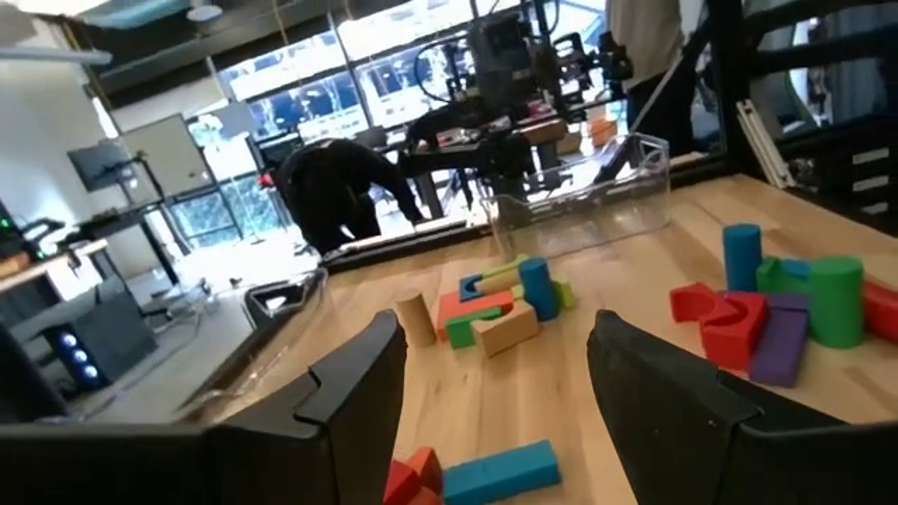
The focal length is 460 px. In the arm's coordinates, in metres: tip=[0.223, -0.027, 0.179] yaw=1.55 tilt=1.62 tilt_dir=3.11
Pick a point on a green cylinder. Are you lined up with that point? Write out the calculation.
Green cylinder: pixel (836, 272)
Where the gripper would land if lowered straight down: below the picture
Error right in the picture ~ 0.220 m
Error up in the picture ~ 0.181 m
Picture right, in the arm's axes = (cos(yaw), sin(yaw)) = (cos(1.55), sin(1.55)) = (0.021, 1.000)
Picture up, in the arm's axes = (-sin(yaw), cos(yaw)) = (-1.000, 0.021)
Move = error right * picture right + error up * picture up = 0.220 * (0.021, 1.000) + 0.181 * (-1.000, 0.021) = (-0.176, 0.224) m
Target = tip + move = (0.223, -0.027) + (-0.176, 0.224) = (0.047, 0.197) m
Length of the move = sqrt((-0.176)**2 + 0.224**2) = 0.285 m
Lined up (within 0.02 m)? 0.285 >= 0.02, so no
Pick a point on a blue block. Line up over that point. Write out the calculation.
Blue block: pixel (744, 258)
Where the gripper would land if lowered straight down: below the picture
Error right in the picture ~ 0.199 m
Error up in the picture ~ 0.247 m
Picture right, in the arm's axes = (cos(yaw), sin(yaw)) = (cos(1.55), sin(1.55)) = (0.021, 1.000)
Picture up, in the arm's axes = (-sin(yaw), cos(yaw)) = (-1.000, 0.021)
Move = error right * picture right + error up * picture up = 0.199 * (0.021, 1.000) + 0.247 * (-1.000, 0.021) = (-0.243, 0.204) m
Target = tip + move = (0.223, -0.027) + (-0.243, 0.204) = (-0.020, 0.177) m
Length of the move = sqrt((-0.243)**2 + 0.204**2) = 0.317 m
Lined up before the move (within 0.02 m)? 0.317 >= 0.02, so no
